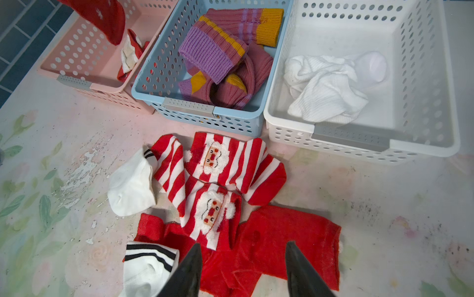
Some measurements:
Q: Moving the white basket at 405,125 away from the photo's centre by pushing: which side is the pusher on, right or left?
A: left
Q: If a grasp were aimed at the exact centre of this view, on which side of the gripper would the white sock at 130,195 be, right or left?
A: left
